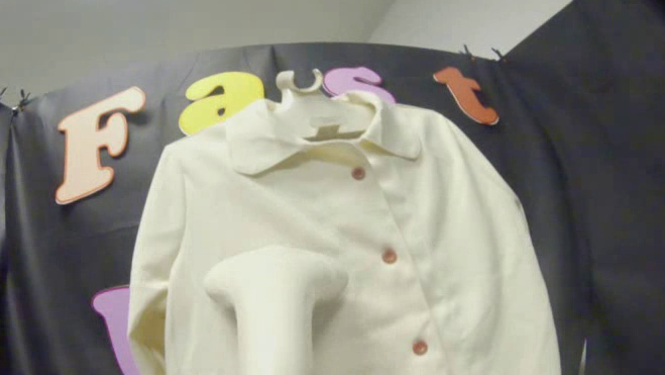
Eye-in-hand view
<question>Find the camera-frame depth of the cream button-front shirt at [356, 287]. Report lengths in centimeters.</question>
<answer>27.9 centimeters from the camera.</answer>
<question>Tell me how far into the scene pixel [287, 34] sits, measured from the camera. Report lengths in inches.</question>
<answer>The camera is 94.8 inches from pixel [287, 34].</answer>
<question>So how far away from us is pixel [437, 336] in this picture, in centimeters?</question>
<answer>It's about 26.9 centimeters away.</answer>
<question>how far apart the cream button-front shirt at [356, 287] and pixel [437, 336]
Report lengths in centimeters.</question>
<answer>The distance is about 9.6 centimeters.</answer>
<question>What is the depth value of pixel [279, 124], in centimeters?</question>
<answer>It's about 36.1 centimeters away.</answer>
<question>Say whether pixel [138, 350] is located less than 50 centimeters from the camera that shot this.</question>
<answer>yes</answer>
